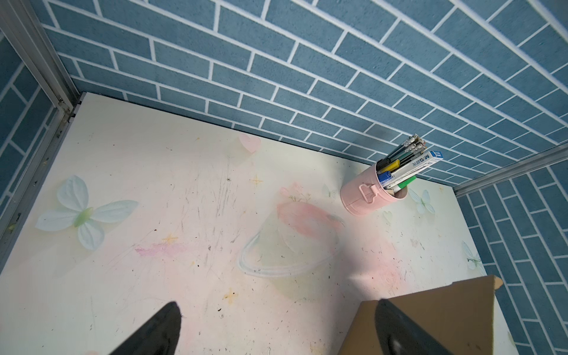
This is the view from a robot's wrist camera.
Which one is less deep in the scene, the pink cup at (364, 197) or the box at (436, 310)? The box.
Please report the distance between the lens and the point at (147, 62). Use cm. Around 35.3 centimeters.
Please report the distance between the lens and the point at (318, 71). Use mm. Around 370 millimeters.
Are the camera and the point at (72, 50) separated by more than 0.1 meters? Yes.
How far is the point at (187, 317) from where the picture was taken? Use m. Around 0.311 meters.
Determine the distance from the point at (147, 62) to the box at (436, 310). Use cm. Around 56.8 centimeters.
